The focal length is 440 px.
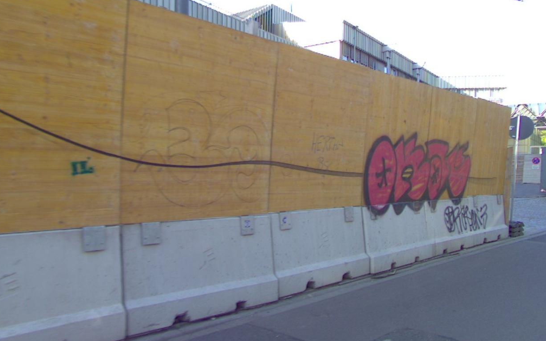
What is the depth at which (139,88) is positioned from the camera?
4037 mm

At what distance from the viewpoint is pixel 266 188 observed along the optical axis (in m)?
5.37

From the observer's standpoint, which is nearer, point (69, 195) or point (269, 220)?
point (69, 195)

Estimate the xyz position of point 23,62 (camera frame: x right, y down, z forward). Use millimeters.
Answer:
(-1981, -827, 3289)

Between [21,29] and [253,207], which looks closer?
[21,29]

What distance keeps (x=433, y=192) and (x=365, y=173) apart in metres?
2.31

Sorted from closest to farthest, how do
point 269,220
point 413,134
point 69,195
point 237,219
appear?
point 69,195 → point 237,219 → point 269,220 → point 413,134

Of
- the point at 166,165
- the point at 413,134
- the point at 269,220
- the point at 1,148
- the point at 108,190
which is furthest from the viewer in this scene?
the point at 413,134

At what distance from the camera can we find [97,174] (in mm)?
3808

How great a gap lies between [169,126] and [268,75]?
1.51 m

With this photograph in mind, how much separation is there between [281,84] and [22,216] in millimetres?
3252

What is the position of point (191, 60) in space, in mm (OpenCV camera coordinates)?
(-844, -1089, 4449)

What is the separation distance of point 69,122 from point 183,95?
121 cm

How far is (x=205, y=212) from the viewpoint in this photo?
15.4 ft

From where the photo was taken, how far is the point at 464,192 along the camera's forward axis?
9.63m

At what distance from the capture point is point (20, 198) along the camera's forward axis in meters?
3.32

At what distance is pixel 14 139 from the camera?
3.28 meters

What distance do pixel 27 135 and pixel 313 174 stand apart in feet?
12.0

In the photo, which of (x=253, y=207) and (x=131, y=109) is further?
(x=253, y=207)

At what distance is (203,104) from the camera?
181 inches

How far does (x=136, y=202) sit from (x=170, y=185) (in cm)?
41

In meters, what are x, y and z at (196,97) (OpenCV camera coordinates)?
(-0.80, -0.74, 4.54)

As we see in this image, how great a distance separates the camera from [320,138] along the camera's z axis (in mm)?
6052
